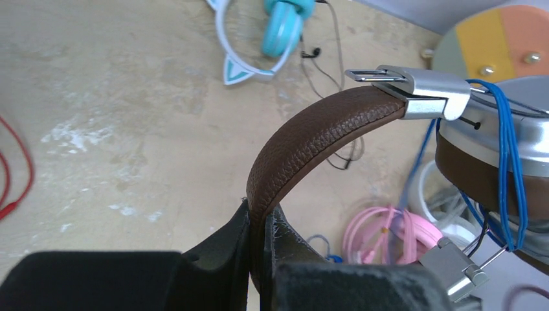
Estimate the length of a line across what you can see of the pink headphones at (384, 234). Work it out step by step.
Physical size ≈ 18.9 cm
Edges: (344, 234), (441, 234)
Apparent size = 441 − 344 = 97 px
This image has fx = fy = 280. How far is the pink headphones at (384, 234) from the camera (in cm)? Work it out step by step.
Distance from the camera = focal length × physical size ÷ apparent size = 280 × 18.9 ÷ 97 = 54.6 cm
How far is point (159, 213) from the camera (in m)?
0.409
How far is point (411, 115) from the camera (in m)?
0.104
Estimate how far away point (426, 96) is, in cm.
10.4
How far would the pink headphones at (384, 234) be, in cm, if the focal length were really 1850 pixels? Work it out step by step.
Distance from the camera = focal length × physical size ÷ apparent size = 1850 × 18.9 ÷ 97 = 360.5 cm
